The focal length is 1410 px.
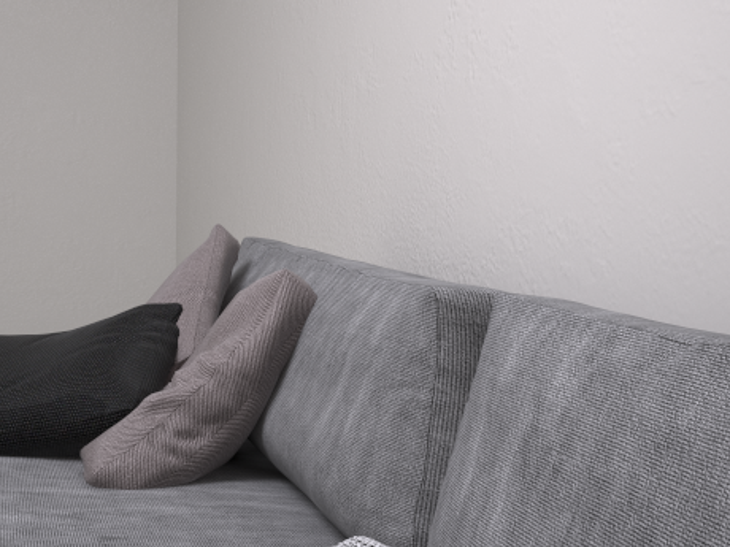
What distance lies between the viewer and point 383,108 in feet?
9.46

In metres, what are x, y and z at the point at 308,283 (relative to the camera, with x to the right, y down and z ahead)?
(-0.08, 0.01, 2.09)

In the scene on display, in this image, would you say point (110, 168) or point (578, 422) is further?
point (110, 168)

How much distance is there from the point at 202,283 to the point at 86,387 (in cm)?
42

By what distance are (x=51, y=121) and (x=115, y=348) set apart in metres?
3.95

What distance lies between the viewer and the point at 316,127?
3.48 meters

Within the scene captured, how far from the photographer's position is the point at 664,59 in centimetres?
167

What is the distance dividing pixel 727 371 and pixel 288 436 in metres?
0.93

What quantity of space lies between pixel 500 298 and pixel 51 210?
479 cm

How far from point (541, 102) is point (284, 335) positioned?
1.67 ft

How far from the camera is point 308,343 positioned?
1905 mm

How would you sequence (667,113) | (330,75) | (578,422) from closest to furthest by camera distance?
1. (578,422)
2. (667,113)
3. (330,75)

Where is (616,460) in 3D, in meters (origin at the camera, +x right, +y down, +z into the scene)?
(0.18, 0.14, 1.02)

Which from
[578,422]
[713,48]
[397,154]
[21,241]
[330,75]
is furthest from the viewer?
[21,241]

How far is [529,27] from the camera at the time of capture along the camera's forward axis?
2098mm

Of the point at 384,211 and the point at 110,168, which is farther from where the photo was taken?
the point at 110,168

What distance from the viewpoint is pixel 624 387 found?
1067 mm

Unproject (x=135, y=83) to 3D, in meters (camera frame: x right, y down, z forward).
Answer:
(-0.98, -0.81, 6.01)

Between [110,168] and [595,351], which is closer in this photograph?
[595,351]

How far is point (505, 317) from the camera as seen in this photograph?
136 cm

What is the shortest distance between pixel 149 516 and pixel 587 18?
0.87 m

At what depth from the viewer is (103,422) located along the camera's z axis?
6.66 ft

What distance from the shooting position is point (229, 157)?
4.74m
